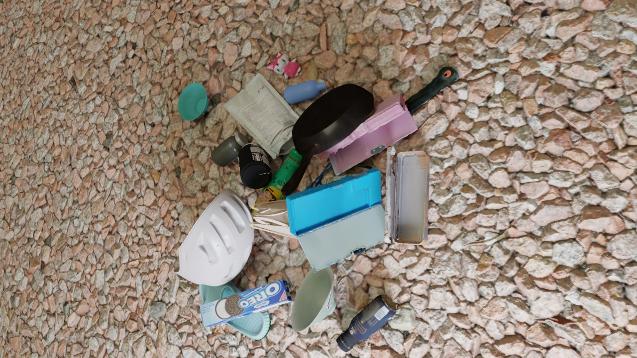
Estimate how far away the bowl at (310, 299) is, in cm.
109.7
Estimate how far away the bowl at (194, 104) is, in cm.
142.9
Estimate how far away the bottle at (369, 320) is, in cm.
104.4
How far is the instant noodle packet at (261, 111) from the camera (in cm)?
128.5
